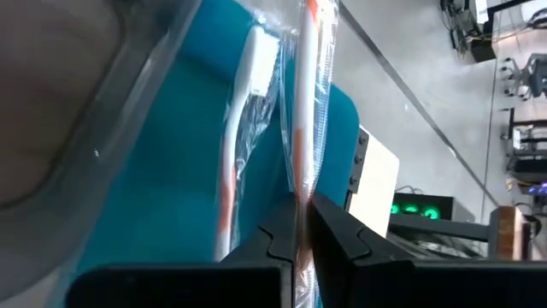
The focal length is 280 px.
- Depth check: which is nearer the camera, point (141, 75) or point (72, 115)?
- Of point (141, 75) and point (72, 115), the camera is closer to point (72, 115).
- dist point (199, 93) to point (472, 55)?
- The vector from point (199, 93) to point (472, 55) has a length of 156.9in.
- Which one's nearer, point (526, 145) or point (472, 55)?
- Measured from the camera, the closer of point (526, 145) and point (472, 55) is point (472, 55).
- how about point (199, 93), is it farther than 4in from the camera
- yes
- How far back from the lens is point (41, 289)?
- Seen from the camera, point (41, 289) lies at a depth of 4.9in.
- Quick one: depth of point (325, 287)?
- Relative to the camera, point (325, 287) sits at a depth of 3.1in.
